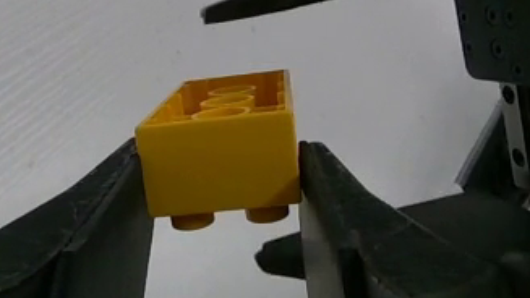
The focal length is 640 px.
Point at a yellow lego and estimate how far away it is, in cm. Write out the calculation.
Pixel: (217, 148)
Edge pixels: (142, 157), (295, 137)
Size in the image = √((295 - 142)² + (157 - 137)²) = 154 px
True size ≈ 3.0 cm
Depth = focal length · true size / size in the image = 640 · 3.0 / 154 = 12.5 cm
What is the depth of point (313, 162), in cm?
12.4
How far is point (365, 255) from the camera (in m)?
0.079
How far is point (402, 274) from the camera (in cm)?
7.1
